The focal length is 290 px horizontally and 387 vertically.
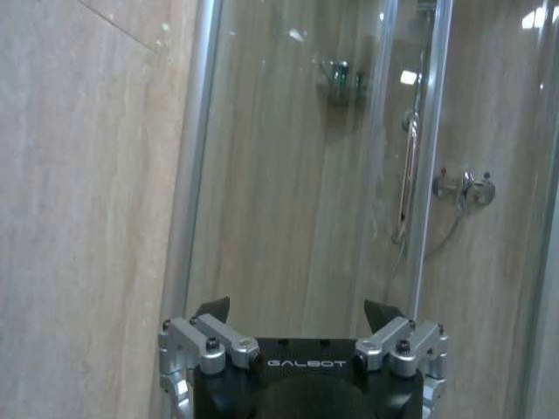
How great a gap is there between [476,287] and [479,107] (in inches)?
20.14

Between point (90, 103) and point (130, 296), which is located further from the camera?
point (130, 296)

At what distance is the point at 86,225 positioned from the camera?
449 mm

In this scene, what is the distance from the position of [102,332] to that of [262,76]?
0.445 m

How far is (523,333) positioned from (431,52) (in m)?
0.910

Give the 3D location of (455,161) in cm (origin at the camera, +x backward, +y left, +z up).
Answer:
(-109.7, -66.9, 15.3)

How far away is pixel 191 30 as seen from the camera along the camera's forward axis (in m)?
0.579

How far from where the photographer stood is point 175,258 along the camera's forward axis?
0.587m

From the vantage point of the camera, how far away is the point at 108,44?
1.453 feet

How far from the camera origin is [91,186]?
44.8cm

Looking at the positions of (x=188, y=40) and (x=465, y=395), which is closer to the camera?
(x=188, y=40)

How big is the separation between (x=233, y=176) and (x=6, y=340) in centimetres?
36.0

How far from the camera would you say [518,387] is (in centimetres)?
94.1

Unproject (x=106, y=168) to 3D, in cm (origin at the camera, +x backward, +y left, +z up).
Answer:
(-46.6, 29.2, 5.7)

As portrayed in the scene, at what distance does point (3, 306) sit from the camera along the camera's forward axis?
375 mm

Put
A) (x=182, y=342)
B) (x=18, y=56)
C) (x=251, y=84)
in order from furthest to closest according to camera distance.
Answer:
(x=251, y=84)
(x=18, y=56)
(x=182, y=342)

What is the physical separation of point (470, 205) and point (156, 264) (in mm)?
1079

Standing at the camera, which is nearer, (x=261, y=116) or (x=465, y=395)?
(x=261, y=116)

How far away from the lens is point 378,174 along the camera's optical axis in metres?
0.448

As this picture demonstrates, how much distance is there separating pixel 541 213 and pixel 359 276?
3.024ft

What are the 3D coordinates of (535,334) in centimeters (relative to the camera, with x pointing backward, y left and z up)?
(-91.3, -81.8, -29.3)

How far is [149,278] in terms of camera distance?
1.858ft

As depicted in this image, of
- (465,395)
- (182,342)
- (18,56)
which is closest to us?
(182,342)
